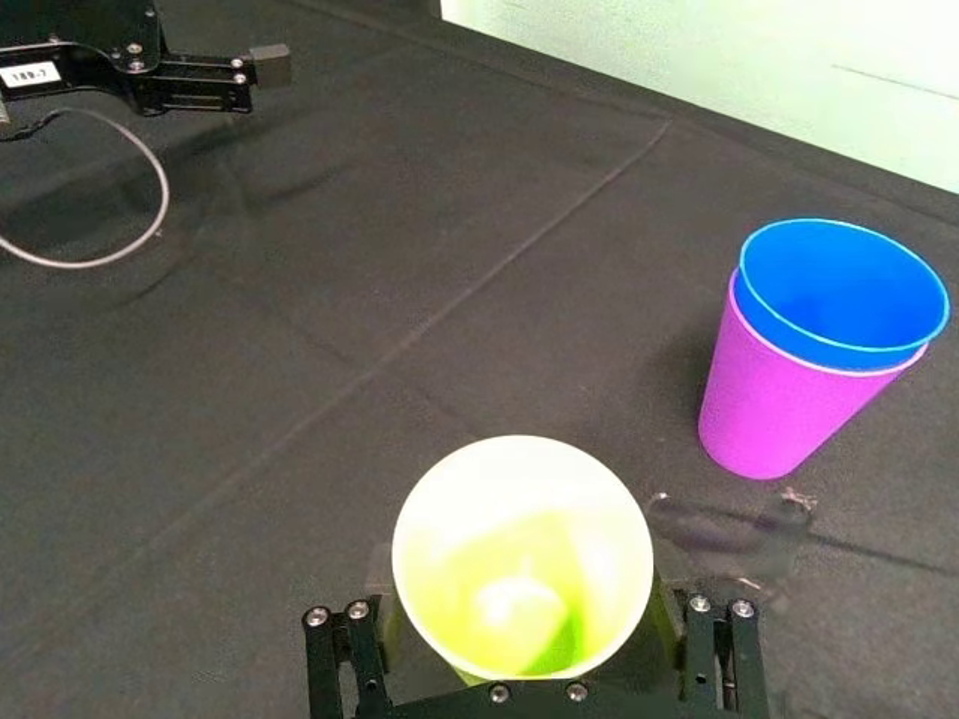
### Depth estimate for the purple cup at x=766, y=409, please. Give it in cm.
21 cm

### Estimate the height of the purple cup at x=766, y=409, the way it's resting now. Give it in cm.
8 cm

